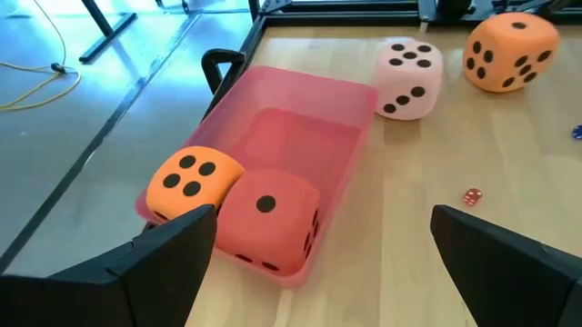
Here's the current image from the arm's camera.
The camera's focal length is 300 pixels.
[request] With the pink tray at (x=287, y=122) as the goal, is the required motion of the pale pink die at (x=409, y=64) to the left or to the right in the image? Answer in JSON.
[reply] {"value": "left"}
[request] Imagine someone sliding the pale pink die at (x=409, y=64) over to the red die at (x=267, y=219). Right or left, in the image? Answer in JSON.
[reply] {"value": "left"}
[request] Depth from the camera, the pink tray at (x=287, y=122) as reference: is the red die at (x=267, y=219) closer or farther? Answer in JSON.
[reply] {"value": "closer"}
[request] Up or down in the image: which way must the pink tray at (x=287, y=122) move to reach the red die at (x=267, y=219)? Answer in JSON.
[reply] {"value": "down"}
